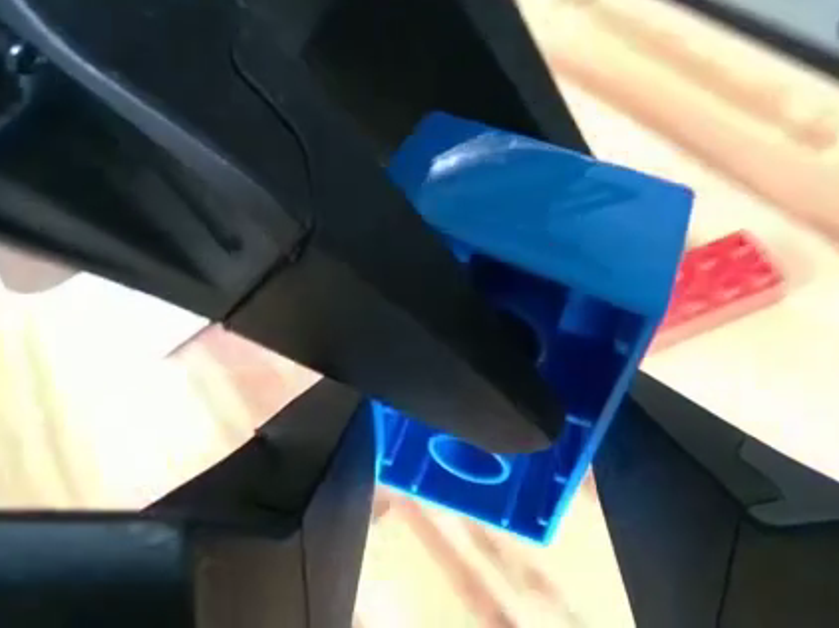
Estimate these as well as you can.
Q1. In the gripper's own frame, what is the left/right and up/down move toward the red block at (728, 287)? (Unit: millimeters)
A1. You'd move 123 millimeters to the right and 46 millimeters down.

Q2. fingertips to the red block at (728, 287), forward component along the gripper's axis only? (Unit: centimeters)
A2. Still 16.9 centimeters.

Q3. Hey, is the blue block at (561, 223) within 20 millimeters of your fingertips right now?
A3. no

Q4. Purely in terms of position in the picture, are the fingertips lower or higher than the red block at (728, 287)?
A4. In the picture, the fingertips appear lower than the red block at (728, 287).

